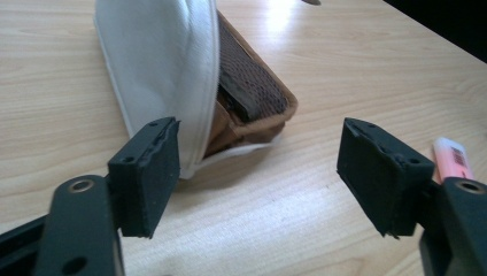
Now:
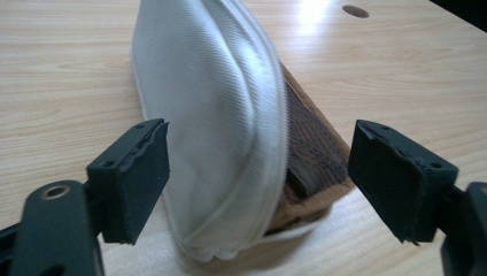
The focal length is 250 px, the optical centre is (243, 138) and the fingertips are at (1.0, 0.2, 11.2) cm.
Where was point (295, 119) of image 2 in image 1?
[240, 62]
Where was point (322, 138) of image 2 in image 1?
[264, 80]
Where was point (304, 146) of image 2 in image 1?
[247, 81]
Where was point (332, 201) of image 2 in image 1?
[271, 125]
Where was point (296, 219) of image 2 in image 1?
[241, 137]
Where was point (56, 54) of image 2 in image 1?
[16, 20]
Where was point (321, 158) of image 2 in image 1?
[261, 91]
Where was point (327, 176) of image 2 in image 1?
[268, 107]
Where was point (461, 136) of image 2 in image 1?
[390, 97]
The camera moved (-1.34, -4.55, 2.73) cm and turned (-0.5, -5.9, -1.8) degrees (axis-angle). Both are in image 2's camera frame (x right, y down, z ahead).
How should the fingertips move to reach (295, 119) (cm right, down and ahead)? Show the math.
Same point in image 1: (240, 62)
Lens distortion: small
Corrected for the turn = (240, 62) rotated by (0.5, 5.9, 1.8) degrees = (268, 60)
Parallax in y = 60 − 119 = -59 px
Pixels from centre = 60 − 138 = -78 px
Depth = (focal length × move down − pixels from centre × move ahead) / parallax = (250 × (-4.55) − (-78) × 2.73) / (-59) = (-1137.5 − (-212.94)) / (-59) = -924.56 / (-59) = 15.7 cm
Right of the camera = (x − centre x) × depth / focal length = (295 − 243) × 15.7 / 250 = 3.3 cm
Down from the camera = (y − centre y) × depth / focal length = (119 − 138) × 15.7 / 250 = -1.2 cm
From the fingertips = (right, down, depth) − fingertips = (3.3, -1.2, 15.7) − (1.0, 0.2, 11.2) = (2.3, -1.4, 4.5) cm
Between the fingers? no
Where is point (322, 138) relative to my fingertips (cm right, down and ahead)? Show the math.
Same point in image 1: (264, 80)
Lens distortion: small
Corrected for the turn = (264, 80) rotated by (0.5, 5.9, 1.8) degrees = (292, 78)
Parallax in y = 78 − 138 = -60 px
Pixels from centre = 78 − 138 = -60 px
Depth = (focal length × move down − pixels from centre × move ahead) / parallax = (250 × (-4.55) − (-60) × 2.73) / (-60) = (-1137.5 − (-163.8)) / (-60) = -973.7 / (-60) = 16.2 cm
Right of the camera = (x − centre x) × depth / focal length = (322 − 243) × 16.2 / 250 = 5.1 cm
Down from the camera = (y − centre y) × depth / focal length = (138 − 138) × 16.2 / 250 = 0.0 cm
From the fingertips = (right, down, depth) − fingertips = (5.1, 0.0, 16.2) − (1.0, 0.2, 11.2) = (4.1, -0.2, 5.0) cm
Between the fingers? no
